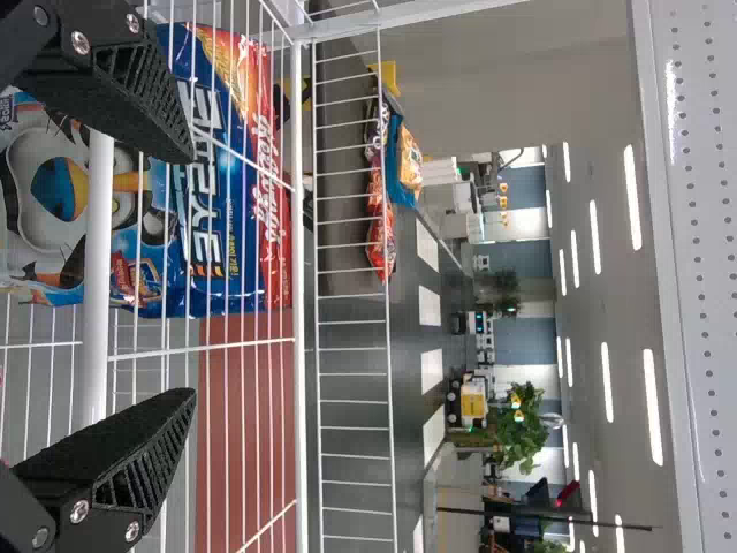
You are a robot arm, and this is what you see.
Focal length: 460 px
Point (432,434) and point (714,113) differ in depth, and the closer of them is point (714,113).
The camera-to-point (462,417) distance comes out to seven hundred thirty-seven centimetres.
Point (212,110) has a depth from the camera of forty-one centimetres.
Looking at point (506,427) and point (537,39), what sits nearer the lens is point (537,39).
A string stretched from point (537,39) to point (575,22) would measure twelve centimetres.
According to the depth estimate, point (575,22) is one hundred forty-five centimetres from the camera.
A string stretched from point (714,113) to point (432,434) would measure six hundred sixteen centimetres.
